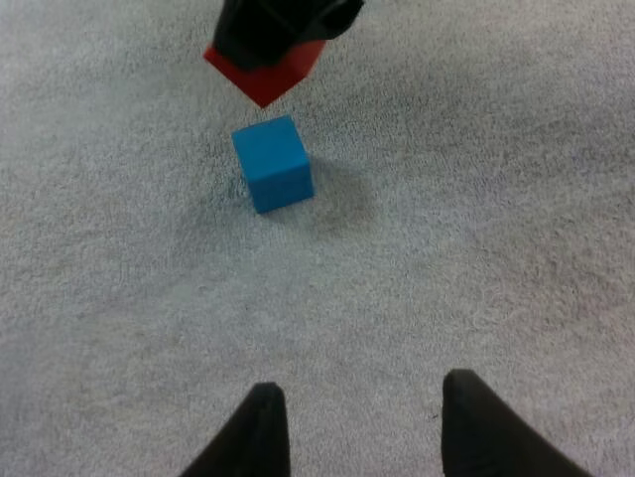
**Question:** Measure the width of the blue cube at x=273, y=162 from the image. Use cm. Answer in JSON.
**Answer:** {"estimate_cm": 3.8}

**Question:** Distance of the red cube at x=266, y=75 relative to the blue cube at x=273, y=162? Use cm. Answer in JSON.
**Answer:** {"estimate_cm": 6.8}

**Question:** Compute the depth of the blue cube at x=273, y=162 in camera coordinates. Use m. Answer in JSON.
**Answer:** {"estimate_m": 0.346}

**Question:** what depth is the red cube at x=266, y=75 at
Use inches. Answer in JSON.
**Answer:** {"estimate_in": 11.3}

